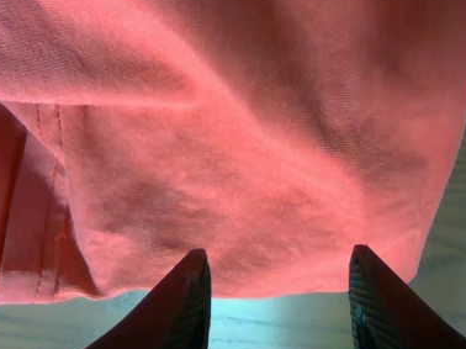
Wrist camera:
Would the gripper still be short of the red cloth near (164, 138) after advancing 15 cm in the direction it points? nope
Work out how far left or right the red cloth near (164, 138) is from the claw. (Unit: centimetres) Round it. 4 cm left
